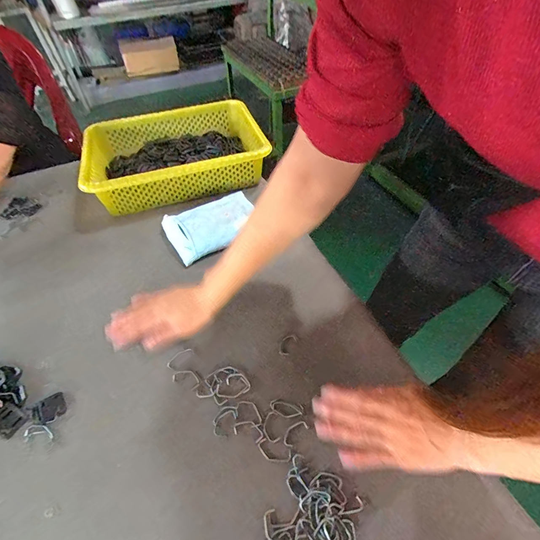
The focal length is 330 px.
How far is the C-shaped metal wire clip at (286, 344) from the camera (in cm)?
44.9
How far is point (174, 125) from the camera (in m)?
0.65
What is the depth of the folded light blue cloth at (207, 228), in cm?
58.8
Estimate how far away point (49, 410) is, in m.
0.40
